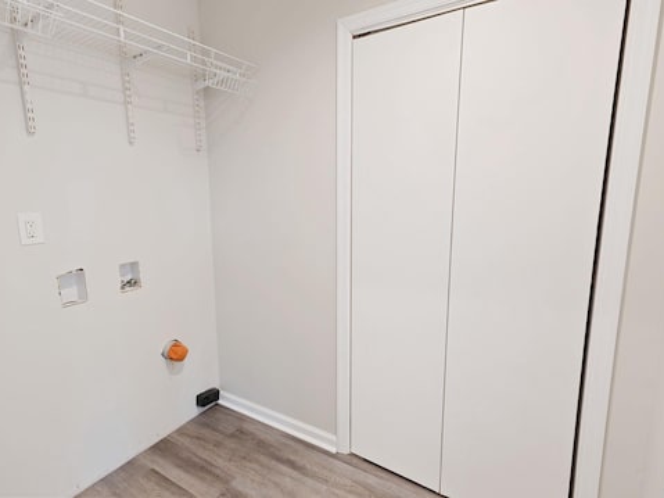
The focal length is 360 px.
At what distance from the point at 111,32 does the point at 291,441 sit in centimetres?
222

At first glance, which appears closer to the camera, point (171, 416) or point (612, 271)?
point (612, 271)

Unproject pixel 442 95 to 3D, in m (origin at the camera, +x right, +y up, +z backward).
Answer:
(0.43, 0.60, -1.44)

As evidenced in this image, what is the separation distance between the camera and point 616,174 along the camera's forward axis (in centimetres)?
123

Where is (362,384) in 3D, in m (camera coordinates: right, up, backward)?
(0.14, -0.68, -1.80)

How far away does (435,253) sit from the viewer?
5.04ft

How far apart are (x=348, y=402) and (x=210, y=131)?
1.68 meters

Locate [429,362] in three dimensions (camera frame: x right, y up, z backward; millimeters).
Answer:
(420, -502, -1621)

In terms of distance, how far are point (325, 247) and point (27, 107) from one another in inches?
52.4

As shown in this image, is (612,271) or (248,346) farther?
(248,346)

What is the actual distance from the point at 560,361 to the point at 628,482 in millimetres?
455

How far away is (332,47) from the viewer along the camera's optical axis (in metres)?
1.62

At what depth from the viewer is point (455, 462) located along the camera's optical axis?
162 centimetres

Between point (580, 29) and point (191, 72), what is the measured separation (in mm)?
1741

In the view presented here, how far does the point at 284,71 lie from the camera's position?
1753 millimetres

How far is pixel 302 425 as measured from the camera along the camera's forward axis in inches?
79.0

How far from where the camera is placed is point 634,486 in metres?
1.34

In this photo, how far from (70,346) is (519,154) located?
1955 millimetres

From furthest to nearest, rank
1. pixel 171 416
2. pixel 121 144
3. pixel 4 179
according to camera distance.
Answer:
pixel 171 416 → pixel 121 144 → pixel 4 179

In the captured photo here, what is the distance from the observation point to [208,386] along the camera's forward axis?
223 cm

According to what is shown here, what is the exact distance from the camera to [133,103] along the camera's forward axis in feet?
5.37

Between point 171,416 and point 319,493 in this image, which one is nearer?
point 319,493

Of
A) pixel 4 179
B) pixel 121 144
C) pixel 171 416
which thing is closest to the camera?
pixel 4 179
